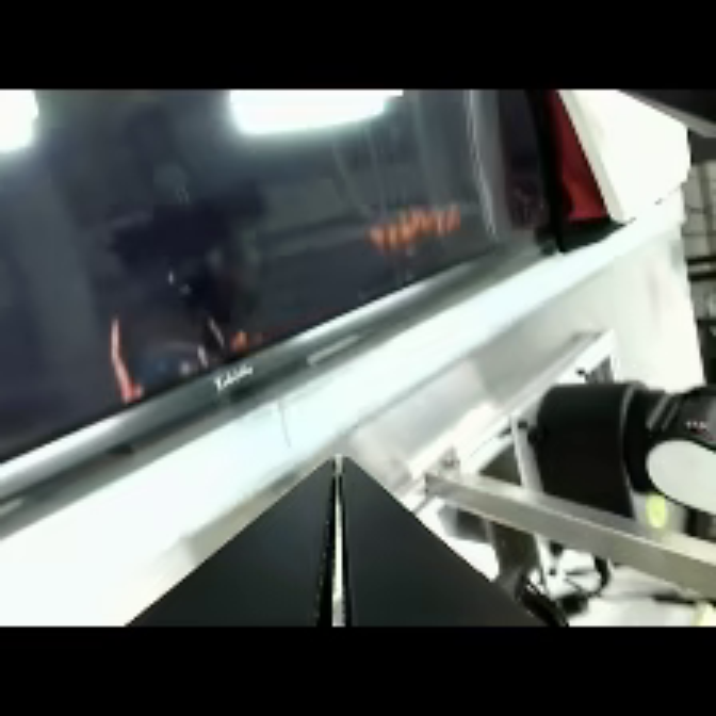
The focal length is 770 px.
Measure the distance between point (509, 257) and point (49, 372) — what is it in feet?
1.447

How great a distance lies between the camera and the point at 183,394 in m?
0.393

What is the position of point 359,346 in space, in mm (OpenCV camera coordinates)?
(17, -15, 498)

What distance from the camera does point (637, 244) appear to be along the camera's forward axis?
2.965 ft

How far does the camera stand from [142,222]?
37.3 cm

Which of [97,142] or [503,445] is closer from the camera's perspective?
[97,142]

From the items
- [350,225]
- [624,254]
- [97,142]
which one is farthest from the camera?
[624,254]

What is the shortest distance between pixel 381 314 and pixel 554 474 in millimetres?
214

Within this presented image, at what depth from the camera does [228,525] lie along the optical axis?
400mm

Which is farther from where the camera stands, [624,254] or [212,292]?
[624,254]

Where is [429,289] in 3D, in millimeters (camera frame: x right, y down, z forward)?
(71, -60, 571)

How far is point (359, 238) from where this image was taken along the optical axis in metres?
0.507

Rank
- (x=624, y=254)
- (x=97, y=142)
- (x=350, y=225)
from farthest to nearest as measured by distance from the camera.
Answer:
(x=624, y=254) → (x=350, y=225) → (x=97, y=142)

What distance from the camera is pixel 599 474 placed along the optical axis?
0.591 metres

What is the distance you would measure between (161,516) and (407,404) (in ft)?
0.697

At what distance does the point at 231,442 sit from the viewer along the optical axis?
15.93 inches

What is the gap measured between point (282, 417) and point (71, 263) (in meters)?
0.147

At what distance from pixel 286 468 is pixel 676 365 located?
0.745m

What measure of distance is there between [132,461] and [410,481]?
21.1 centimetres

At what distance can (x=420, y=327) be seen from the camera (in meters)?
0.543

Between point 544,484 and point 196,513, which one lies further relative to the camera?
point 544,484

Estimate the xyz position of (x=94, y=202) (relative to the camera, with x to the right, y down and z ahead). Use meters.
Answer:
(-0.110, -0.077, 0.352)

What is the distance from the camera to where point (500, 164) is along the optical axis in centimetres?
65.3
